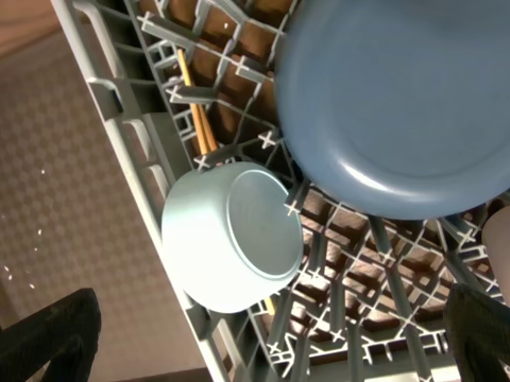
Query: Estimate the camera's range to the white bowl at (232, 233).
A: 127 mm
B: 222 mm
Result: B
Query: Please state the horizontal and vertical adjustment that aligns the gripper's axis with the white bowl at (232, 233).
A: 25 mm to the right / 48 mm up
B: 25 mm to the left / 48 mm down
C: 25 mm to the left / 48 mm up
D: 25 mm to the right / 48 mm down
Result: B
